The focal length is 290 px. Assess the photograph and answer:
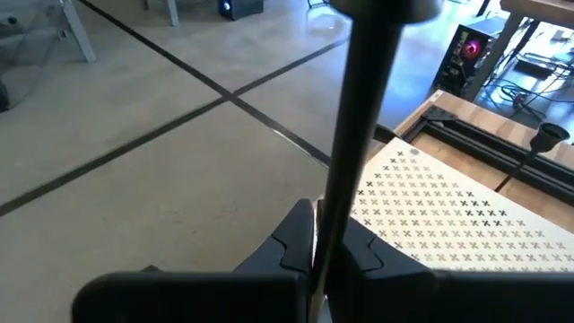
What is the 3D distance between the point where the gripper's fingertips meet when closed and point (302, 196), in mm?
1454

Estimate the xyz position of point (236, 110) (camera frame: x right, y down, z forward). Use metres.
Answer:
(-0.371, -0.382, 2.049)

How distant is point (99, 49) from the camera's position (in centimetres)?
256.6

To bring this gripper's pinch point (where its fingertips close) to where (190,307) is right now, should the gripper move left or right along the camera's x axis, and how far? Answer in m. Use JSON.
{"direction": "left", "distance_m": 0.022}

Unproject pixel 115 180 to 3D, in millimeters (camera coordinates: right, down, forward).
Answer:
(-946, 85, 1571)

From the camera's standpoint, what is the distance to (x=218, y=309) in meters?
0.04

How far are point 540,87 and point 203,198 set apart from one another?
99.94 inches

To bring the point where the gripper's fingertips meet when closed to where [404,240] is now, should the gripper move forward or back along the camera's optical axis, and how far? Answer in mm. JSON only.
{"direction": "forward", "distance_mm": 154}

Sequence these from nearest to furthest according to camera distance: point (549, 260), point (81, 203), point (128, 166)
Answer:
point (549, 260)
point (81, 203)
point (128, 166)

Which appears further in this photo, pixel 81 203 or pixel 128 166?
pixel 128 166

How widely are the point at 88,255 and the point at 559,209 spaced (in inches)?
62.99

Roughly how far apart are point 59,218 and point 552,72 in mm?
3423

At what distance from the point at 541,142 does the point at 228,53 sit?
2.64 metres

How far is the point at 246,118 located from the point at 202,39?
136.2 cm

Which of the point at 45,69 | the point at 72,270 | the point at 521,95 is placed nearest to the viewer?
the point at 72,270

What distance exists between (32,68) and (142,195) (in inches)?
69.18

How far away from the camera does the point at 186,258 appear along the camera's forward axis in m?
1.29

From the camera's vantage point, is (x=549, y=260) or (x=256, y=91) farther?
(x=256, y=91)

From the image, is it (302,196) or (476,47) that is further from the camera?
(476,47)

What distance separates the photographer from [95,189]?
1.53 meters

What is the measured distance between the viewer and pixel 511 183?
0.54m

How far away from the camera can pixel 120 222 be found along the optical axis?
1.40 m

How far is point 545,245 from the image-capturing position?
10.39 inches

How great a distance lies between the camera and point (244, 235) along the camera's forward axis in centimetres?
138.1

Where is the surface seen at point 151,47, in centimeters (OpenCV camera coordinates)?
(-127.4, -109.0, 266.6)

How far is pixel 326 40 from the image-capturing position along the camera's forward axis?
2964 mm

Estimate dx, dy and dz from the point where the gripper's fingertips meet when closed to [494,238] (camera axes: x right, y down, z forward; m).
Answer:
(0.181, 0.049, 0.158)
